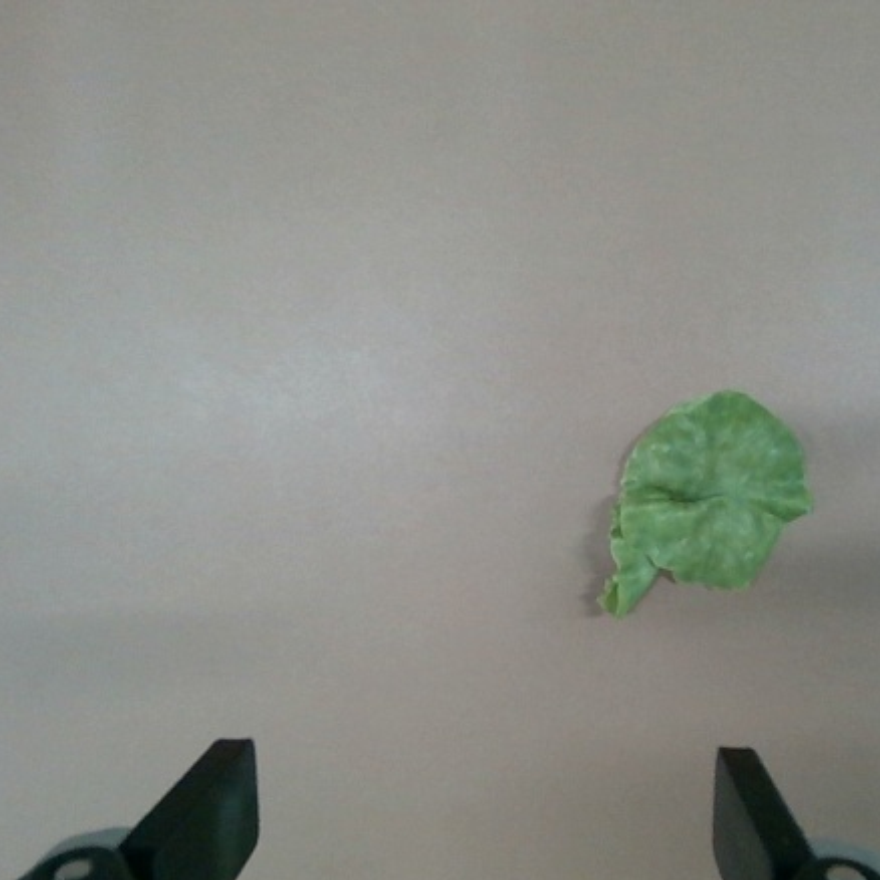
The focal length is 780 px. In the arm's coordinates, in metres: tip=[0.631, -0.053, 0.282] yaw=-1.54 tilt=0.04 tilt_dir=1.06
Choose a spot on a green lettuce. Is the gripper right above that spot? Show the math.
Green lettuce: at (712, 487)
Where the gripper would land: (537, 568)
Offset right in the image ~ 0.098 m
Offset up in the image ~ 0.045 m
Image right, in the arm's axes = (cos(yaw), sin(yaw)) = (cos(-1.54), sin(-1.54)) = (0.031, -1.000)
Image up, in the arm's axes = (-sin(yaw), cos(yaw)) = (1.000, 0.031)
Move = offset right * image right + offset up * image up = 0.098 * (0.031, -1.000) + 0.045 * (1.000, 0.031) = (0.048, -0.097) m
New position = tip + move = (0.631, -0.053) + (0.048, -0.097) = (0.679, -0.150) m
Length of the move = sqrt(0.048**2 + (-0.097)**2) = 0.108 m
Lined up (within 0.02 m)? 0.108 >= 0.02, so no
